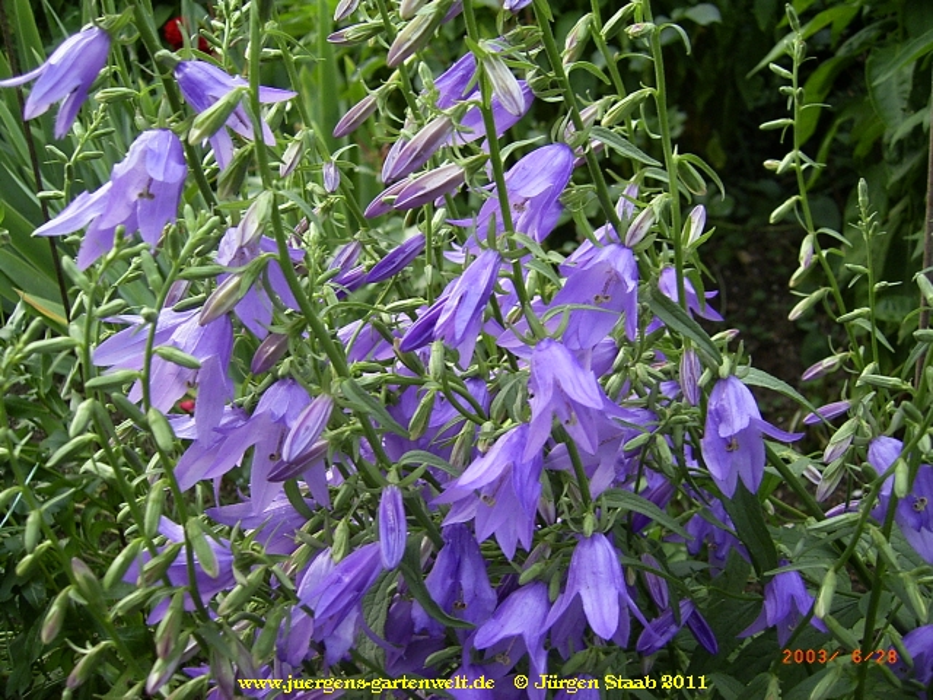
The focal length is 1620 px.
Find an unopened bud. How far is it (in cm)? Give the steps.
Location: (215, 115)
Edge pixels: (188, 142), (245, 88)
Size in pixels = √((245 − 188)² + (142 − 88)²) = 79 px
True size ≈ 1.9 cm
Distance from the camera = focal length × true size / size in pixels = 1620 × 1.9 / 79 = 39.0 cm
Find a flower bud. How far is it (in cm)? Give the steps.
Location: (392, 527)
Edge pixels: (392, 484), (392, 568)
Size in pixels = 568 − 484 = 84 px
True size ≈ 2.2 cm
Distance from the camera = focal length × true size / size in pixels = 1620 × 2.2 / 84 = 42.4 cm
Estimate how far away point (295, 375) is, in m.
0.442
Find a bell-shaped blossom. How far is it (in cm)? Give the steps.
Location: (127, 197)
Edge pixels: (77, 254), (182, 152)
Size in pixels = √((182 − 77)² + (254 − 152)²) = 146 px
True size ≈ 3.8 cm
Distance from the camera = focal length × true size / size in pixels = 1620 × 3.8 / 146 = 42.2 cm
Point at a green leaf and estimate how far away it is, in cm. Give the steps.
Location: (751, 528)
Edge pixels: (736, 489), (768, 570)
Size in pixels = √((768 − 736)² + (570 − 489)²) = 87 px
True size ≈ 2.6 cm
Distance from the camera = focal length × true size / size in pixels = 1620 × 2.6 / 87 = 48.4 cm
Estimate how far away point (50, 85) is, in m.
0.418
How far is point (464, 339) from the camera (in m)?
0.439
